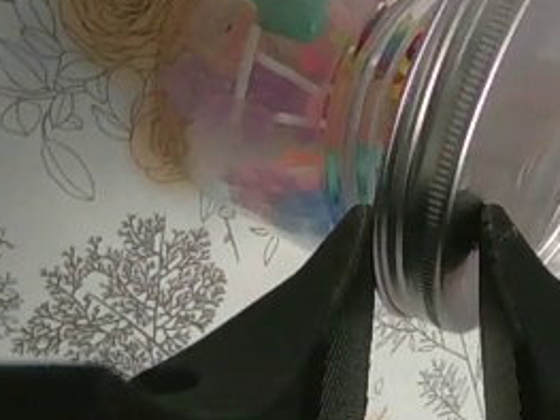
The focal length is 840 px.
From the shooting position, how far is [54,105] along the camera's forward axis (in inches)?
8.94

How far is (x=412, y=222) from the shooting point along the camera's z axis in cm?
14.3

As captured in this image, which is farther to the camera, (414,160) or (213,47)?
(213,47)

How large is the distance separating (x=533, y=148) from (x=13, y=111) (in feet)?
0.438

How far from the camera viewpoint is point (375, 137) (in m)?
0.158

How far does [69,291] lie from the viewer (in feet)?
0.799

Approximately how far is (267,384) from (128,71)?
17.3 cm

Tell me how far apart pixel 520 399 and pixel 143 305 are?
0.619ft

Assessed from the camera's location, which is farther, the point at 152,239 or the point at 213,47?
the point at 152,239

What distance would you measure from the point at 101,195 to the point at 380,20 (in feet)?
0.353

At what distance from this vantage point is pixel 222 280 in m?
0.267

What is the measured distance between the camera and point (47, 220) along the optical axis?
0.235 m

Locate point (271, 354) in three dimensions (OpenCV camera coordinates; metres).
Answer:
(-0.001, 0.014, 0.086)

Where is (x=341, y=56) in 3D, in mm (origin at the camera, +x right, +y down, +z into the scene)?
(13, -31, 170)

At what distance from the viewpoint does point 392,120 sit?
0.142 meters

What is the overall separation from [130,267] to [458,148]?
0.136 meters

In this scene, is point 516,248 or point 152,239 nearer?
point 516,248

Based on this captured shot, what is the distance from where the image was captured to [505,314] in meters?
0.095

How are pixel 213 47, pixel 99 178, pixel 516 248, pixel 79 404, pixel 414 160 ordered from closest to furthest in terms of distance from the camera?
pixel 79 404 < pixel 516 248 < pixel 414 160 < pixel 213 47 < pixel 99 178

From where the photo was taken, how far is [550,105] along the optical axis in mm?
153

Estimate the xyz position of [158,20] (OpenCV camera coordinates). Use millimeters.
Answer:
(-33, -52, 234)

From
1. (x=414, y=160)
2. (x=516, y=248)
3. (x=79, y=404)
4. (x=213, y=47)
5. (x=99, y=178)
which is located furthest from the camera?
(x=99, y=178)

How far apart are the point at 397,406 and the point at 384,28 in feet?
0.641
